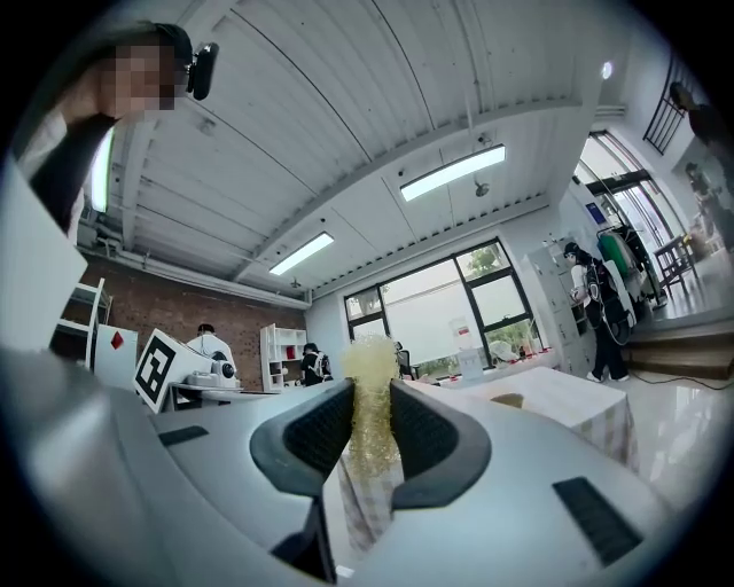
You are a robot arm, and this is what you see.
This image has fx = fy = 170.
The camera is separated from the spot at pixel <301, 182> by 171 cm.
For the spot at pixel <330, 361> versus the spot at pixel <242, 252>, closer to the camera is the spot at pixel <242, 252>.
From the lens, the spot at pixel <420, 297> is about 350 cm away.
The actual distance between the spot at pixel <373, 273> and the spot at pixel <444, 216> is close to 180 cm.
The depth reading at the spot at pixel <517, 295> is 254 cm.
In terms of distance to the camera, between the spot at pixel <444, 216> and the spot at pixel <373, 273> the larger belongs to the spot at pixel <373, 273>.
